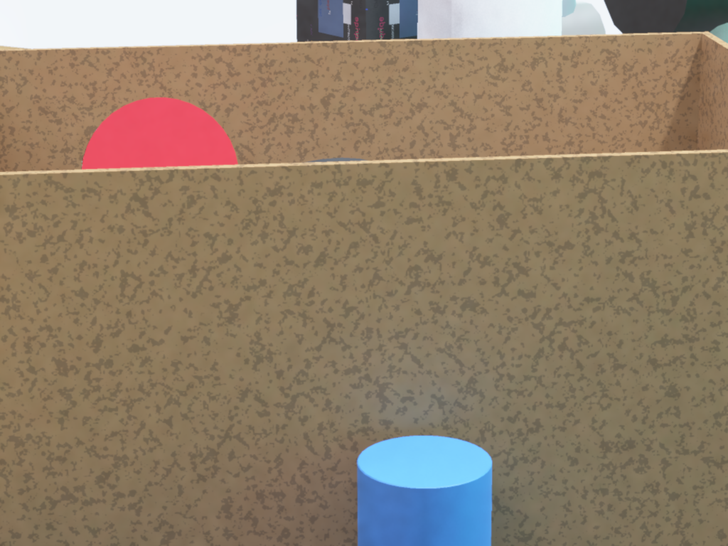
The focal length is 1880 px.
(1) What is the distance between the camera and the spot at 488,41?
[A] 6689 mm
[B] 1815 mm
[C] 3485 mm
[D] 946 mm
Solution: D
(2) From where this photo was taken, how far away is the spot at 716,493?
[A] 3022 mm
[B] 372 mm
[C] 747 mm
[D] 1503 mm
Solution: C
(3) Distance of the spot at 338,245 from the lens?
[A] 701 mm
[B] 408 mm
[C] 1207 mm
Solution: A
